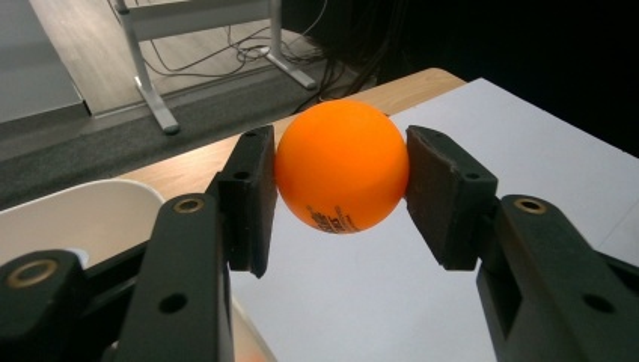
What's the z-distance of point <470, 329> from the camera? (Unit: cm) Number only. 28
How far is the orange ball @ <341, 165> from where the picture was taken? (Unit: cm) Number only. 8
Between point <517, 103> and the orange ball @ <341, 165>, what's the distance? (Unit: cm) Number only. 62
